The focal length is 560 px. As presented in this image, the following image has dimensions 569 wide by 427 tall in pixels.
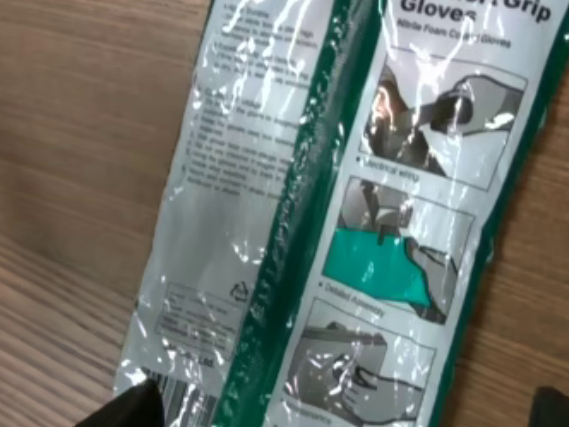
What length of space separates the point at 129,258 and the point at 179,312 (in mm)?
42

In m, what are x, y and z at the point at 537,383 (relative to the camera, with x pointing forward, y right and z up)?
(0.183, 0.087, -0.059)

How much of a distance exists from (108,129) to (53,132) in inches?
1.28

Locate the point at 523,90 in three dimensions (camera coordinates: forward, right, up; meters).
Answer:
(0.172, 0.077, 0.040)

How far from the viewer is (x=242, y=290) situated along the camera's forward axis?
0.720 ft

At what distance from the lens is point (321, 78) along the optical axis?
20.2 centimetres

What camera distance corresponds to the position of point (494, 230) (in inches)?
7.21

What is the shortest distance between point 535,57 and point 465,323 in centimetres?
9.1

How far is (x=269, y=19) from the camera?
0.690 ft

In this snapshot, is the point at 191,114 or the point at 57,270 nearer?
the point at 191,114

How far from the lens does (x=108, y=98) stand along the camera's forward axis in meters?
0.26

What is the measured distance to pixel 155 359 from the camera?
236 millimetres

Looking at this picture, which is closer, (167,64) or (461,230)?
(461,230)

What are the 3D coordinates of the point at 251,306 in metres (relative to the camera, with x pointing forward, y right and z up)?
(0.218, -0.012, -0.036)

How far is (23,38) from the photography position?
0.28 meters

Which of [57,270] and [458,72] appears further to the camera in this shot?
[57,270]

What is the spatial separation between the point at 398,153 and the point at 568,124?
0.189 ft

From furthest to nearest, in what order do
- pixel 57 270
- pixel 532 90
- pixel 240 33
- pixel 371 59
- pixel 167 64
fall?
pixel 57 270 → pixel 167 64 → pixel 240 33 → pixel 371 59 → pixel 532 90

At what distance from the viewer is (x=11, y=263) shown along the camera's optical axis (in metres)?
0.29

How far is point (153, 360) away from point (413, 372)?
4.31 inches

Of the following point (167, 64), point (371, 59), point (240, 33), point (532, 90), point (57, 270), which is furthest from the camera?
point (57, 270)

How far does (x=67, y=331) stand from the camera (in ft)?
0.90

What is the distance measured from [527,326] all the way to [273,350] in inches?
3.67
